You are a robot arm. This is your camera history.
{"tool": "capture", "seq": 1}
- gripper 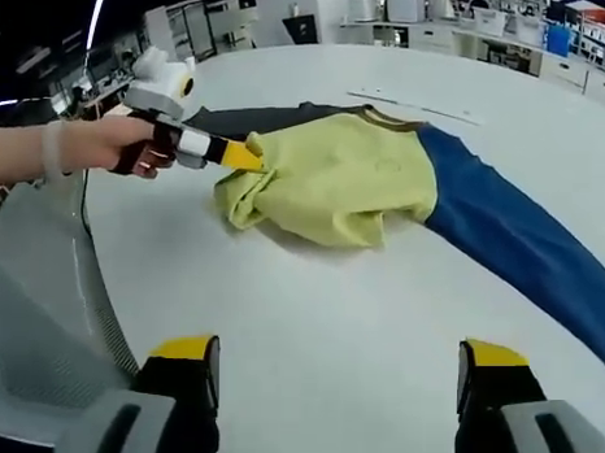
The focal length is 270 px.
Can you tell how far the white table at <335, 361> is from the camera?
Roughly 0.181 m
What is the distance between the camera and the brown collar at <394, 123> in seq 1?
Roughly 0.390 m
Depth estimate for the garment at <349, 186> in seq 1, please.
Roughly 0.258 m
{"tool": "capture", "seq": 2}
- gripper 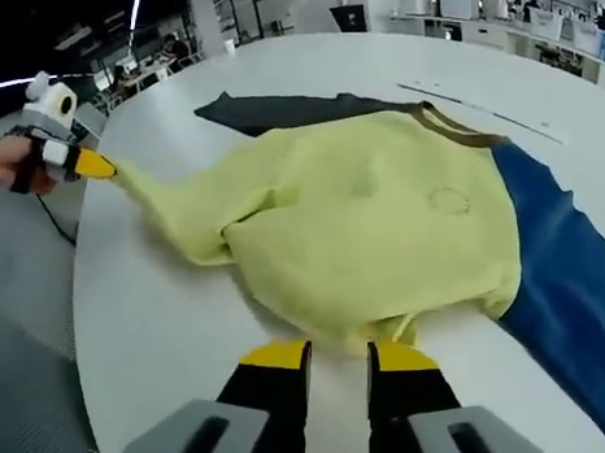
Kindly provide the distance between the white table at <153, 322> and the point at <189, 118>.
Roughly 0.463 m
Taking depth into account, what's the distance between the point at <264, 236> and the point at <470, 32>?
Roughly 2.366 m
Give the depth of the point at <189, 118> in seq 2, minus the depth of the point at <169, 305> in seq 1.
0.273 m
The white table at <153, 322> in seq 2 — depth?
Roughly 0.183 m
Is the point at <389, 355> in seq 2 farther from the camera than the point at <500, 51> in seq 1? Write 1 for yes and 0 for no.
0
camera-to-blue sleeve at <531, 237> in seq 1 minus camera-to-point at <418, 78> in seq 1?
Roughly -0.368 m
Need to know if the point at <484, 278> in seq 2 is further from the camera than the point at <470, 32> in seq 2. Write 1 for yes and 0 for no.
0
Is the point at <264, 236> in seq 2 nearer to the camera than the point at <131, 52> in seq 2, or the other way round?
The point at <264, 236> in seq 2
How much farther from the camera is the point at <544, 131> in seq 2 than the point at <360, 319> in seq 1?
0.042 m
